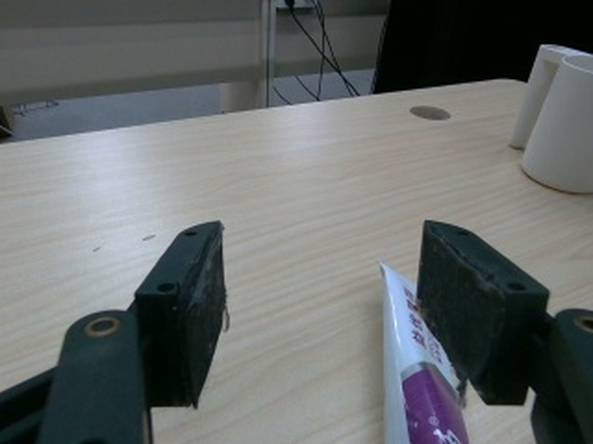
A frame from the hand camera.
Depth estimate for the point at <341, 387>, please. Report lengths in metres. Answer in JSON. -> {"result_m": 0.186}
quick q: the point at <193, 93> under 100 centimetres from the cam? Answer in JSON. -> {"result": false}
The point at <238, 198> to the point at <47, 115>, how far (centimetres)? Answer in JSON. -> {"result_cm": 225.5}
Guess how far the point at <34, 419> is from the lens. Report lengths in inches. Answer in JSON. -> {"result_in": 2.3}
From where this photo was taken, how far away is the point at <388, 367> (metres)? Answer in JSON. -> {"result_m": 0.168}
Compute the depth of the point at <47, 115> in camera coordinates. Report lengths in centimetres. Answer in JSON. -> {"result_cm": 209.3}
